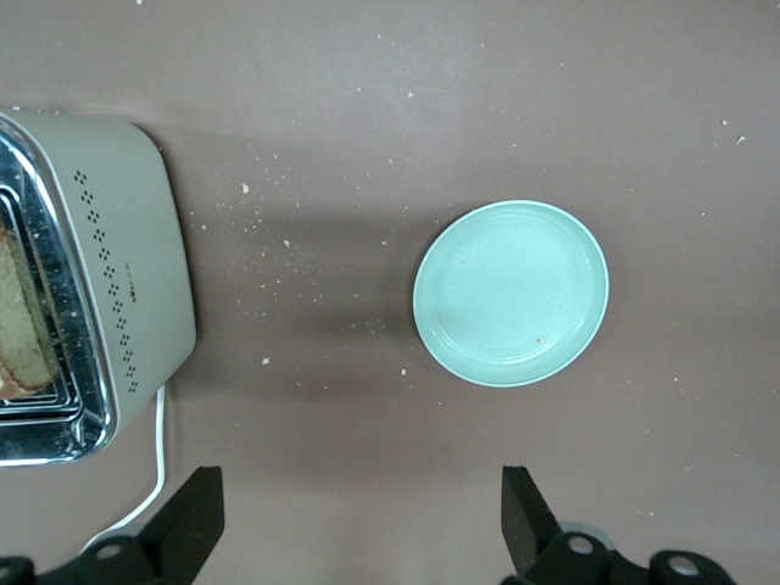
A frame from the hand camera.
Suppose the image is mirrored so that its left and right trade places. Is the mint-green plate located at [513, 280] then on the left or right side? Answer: Left
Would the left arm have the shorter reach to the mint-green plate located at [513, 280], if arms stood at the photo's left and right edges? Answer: No
